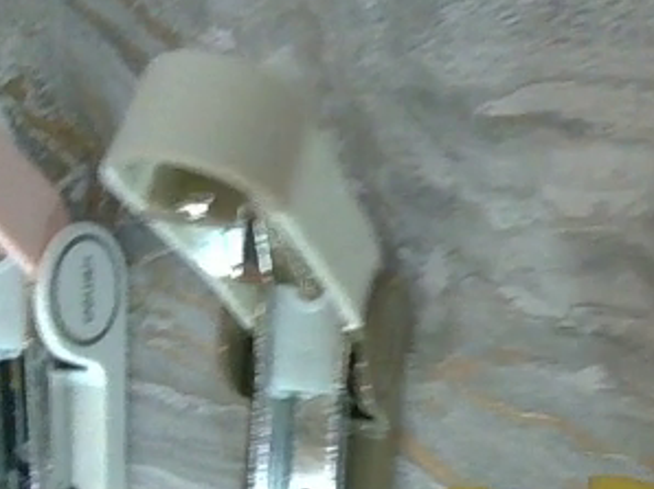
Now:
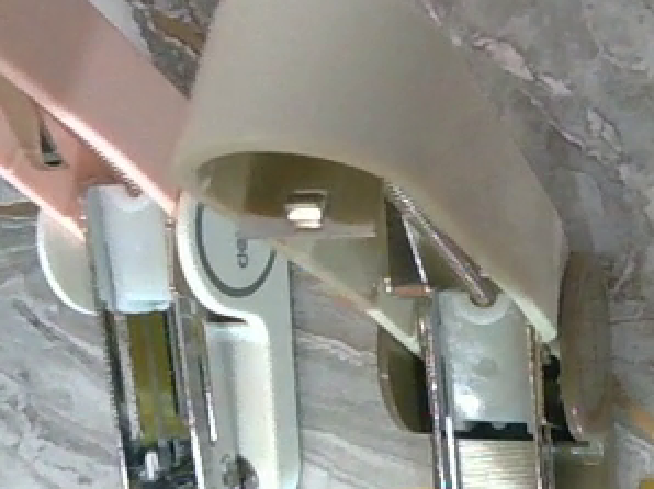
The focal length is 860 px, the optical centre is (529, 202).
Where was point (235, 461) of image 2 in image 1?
out of view
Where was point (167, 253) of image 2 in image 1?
[23, 308]
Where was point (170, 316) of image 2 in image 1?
[20, 363]
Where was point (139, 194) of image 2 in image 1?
[3, 258]
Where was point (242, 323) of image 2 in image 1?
[84, 369]
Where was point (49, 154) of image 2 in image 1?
out of view
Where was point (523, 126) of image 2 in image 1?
hidden
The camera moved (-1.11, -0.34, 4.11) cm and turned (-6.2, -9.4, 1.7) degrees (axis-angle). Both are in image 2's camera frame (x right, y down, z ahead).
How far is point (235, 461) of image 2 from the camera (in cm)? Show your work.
In image 1: out of view, so can't triangulate
Estimated depth ≈ 13.8 cm
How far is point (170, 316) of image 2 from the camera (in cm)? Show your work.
In image 1: (20, 363)
Lens distortion: too large to triangulate
Estimated depth ≈ 13.1 cm
